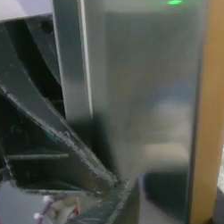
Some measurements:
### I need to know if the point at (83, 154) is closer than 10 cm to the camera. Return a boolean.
False

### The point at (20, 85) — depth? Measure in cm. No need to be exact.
21 cm.

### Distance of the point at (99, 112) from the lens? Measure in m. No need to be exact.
0.18 m.

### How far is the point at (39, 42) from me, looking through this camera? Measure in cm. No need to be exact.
22 cm.

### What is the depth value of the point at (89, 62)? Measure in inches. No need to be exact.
7 in.

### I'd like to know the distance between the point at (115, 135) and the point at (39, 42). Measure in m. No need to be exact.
0.09 m.

